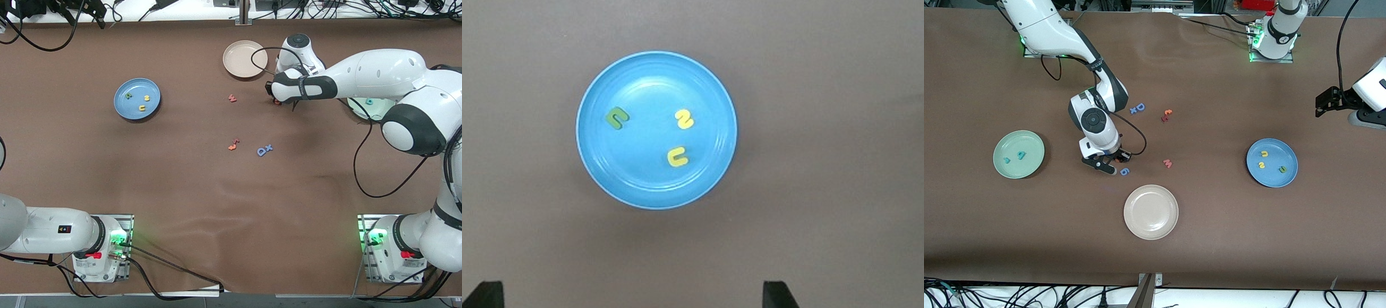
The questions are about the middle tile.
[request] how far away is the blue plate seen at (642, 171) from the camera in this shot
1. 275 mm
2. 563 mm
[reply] 2
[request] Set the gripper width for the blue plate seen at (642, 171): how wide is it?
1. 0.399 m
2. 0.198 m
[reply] 2
